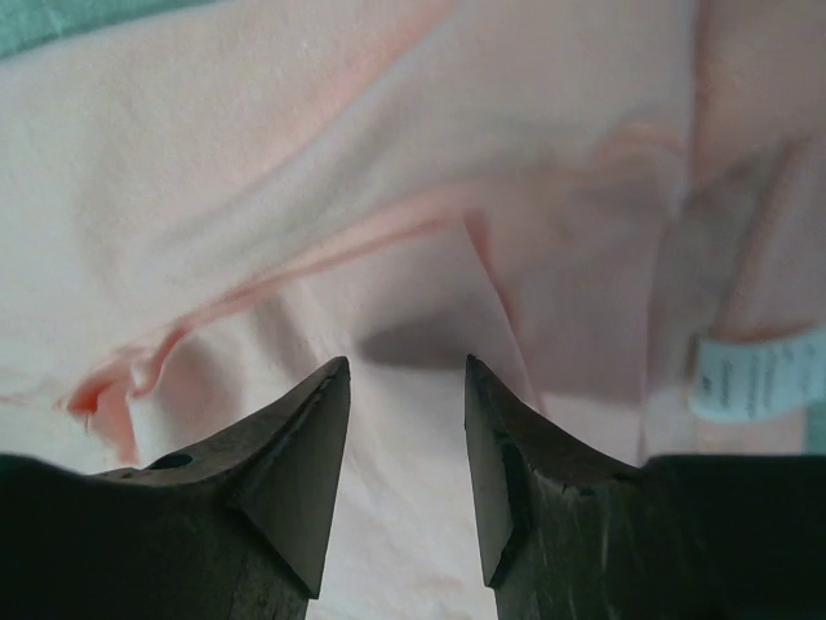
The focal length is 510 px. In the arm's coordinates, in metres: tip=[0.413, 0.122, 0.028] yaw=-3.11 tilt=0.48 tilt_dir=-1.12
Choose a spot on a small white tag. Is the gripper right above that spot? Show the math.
Small white tag: at (767, 380)
Where the gripper would land: (416, 348)
Gap right in the image ≈ 0.099 m
Gap up in the image ≈ 0.003 m
Image right, in the arm's axes = (cos(yaw), sin(yaw)) = (cos(-3.11), sin(-3.11)) = (-1.000, -0.032)
Image up, in the arm's axes = (-sin(yaw), cos(yaw)) = (0.032, -1.000)
Move = gap right × image right + gap up × image up = 0.099 × (-1.000, -0.032) + 0.003 × (0.032, -1.000) = (-0.099, -0.006) m
Goal = tip + move = (0.413, 0.122) + (-0.099, -0.006) = (0.314, 0.116) m
Length of the move = √((-0.099)² + (-0.006)²) = 0.099 m
Lined up (within 0.02 m)? 0.099 ≥ 0.02, so no
